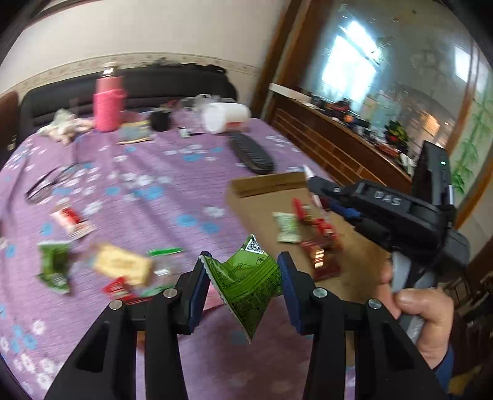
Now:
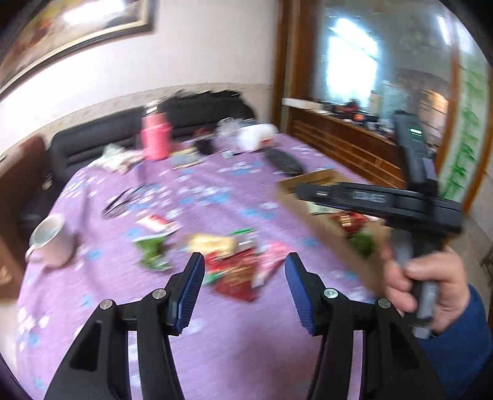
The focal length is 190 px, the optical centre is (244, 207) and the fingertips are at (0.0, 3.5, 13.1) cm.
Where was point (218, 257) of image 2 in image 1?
[124, 287]
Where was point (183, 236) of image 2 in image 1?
[92, 245]
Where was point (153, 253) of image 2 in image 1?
[50, 267]
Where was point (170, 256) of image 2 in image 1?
[74, 271]
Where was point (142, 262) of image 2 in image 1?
[41, 276]
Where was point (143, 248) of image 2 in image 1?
[44, 257]
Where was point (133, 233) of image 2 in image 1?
[46, 229]
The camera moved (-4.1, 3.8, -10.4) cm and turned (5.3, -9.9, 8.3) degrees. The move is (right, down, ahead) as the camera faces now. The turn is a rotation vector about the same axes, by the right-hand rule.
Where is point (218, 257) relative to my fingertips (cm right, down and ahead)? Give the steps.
In image 1: (124, 287)
Lens distortion: too large to triangulate
Depth: about 26.2 cm
Right of the camera: about -3.8 cm
Down from the camera: about 7.2 cm
From the fingertips = (right, down, depth) - fingertips = (-3.8, 7.2, 26.2) - (0.0, 3.5, 13.1) = (-3.8, 3.7, 13.1) cm
Between the fingers? no
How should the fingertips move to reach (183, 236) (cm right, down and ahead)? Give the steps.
In image 1: (92, 245)
Lens distortion: too large to triangulate
Depth: about 29.8 cm
Right of the camera: about -10.1 cm
Down from the camera: about 4.9 cm
From the fingertips = (right, down, depth) - fingertips = (-10.1, 4.9, 29.8) - (0.0, 3.5, 13.1) = (-10.1, 1.4, 16.7) cm
Between the fingers? no
